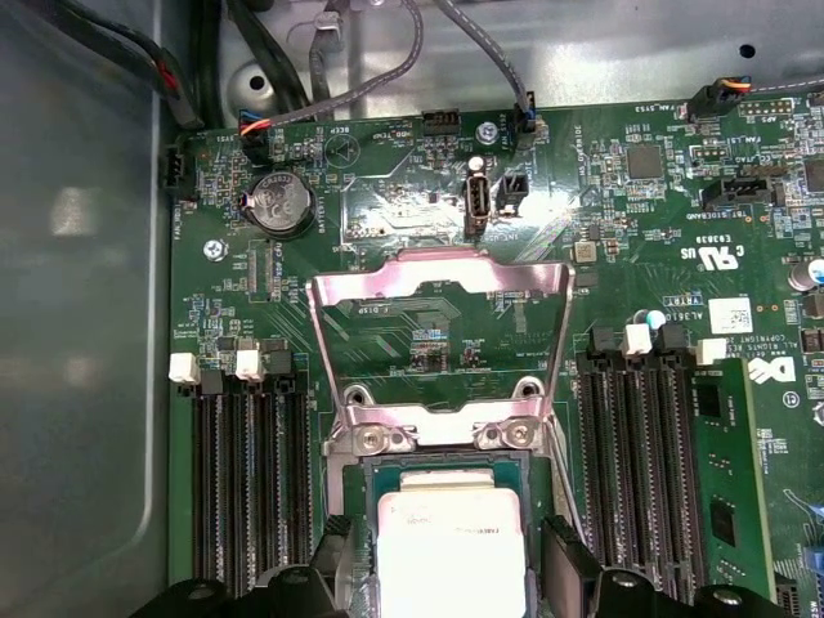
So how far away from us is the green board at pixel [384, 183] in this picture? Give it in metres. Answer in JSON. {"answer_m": 0.174}
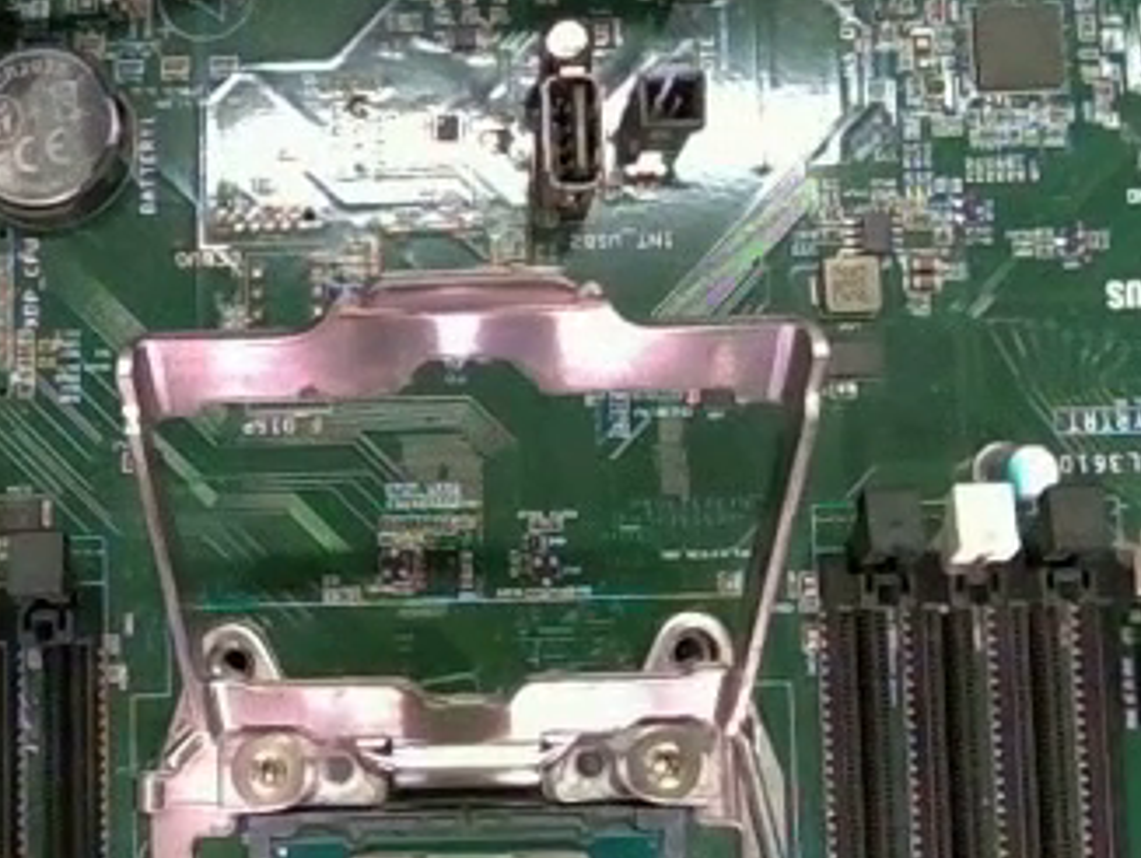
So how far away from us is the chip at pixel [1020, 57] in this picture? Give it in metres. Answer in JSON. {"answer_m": 0.172}
